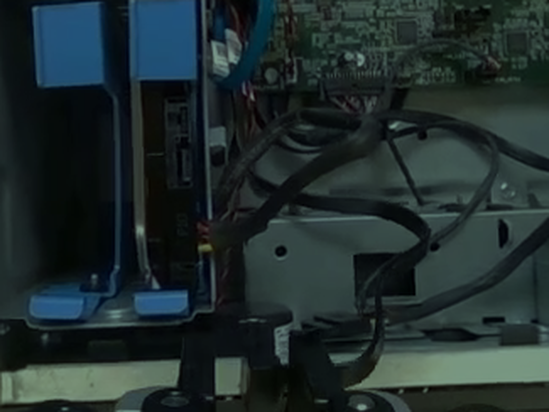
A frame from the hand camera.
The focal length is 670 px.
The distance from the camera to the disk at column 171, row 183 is 21.0cm.
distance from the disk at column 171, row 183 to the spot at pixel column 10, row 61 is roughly 7.3cm
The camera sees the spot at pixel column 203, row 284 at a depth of 21.2cm.
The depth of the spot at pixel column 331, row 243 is 27.0cm.
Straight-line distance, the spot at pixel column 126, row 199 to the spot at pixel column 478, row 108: 21.7cm.
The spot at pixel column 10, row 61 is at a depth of 22.0cm.
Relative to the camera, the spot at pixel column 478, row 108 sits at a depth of 37.1cm.
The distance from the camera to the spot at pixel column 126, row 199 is 23.6cm.
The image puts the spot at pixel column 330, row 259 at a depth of 27.0cm.
